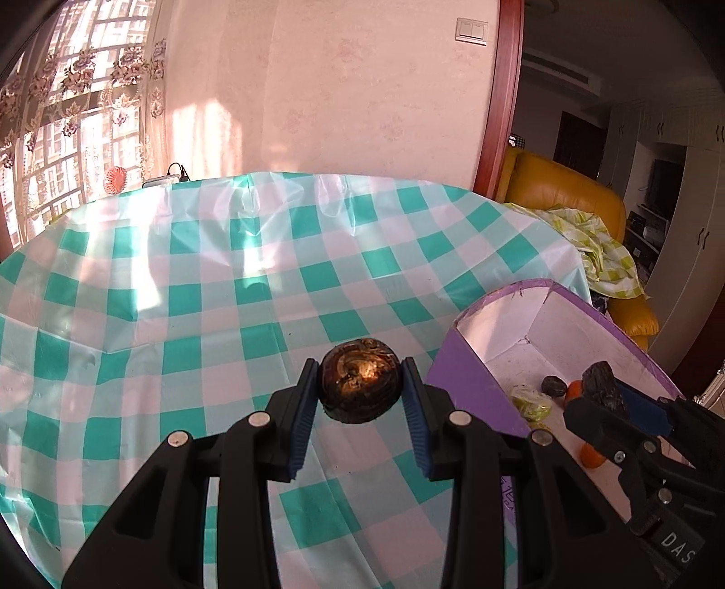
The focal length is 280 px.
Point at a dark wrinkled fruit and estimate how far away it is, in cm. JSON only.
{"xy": [361, 383], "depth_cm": 10.4}
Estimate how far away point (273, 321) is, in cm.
37.7
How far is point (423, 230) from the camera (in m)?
0.528
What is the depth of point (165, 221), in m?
0.377
